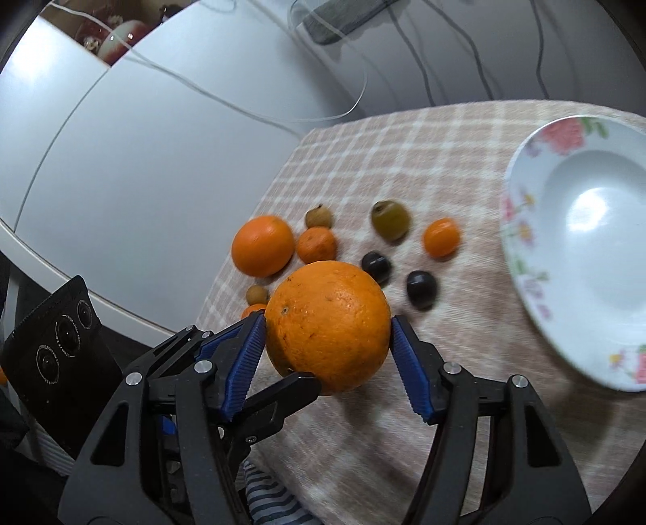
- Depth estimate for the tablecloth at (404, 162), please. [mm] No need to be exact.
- 231 mm
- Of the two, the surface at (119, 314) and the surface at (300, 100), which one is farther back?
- the surface at (300, 100)
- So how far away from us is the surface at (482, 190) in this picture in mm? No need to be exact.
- 161 mm
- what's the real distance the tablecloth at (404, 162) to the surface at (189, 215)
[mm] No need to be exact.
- 326 mm
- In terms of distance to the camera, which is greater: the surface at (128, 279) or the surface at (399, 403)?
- the surface at (128, 279)
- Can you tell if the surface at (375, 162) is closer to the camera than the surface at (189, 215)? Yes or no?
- yes
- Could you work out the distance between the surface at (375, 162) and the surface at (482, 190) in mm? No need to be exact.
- 132 mm
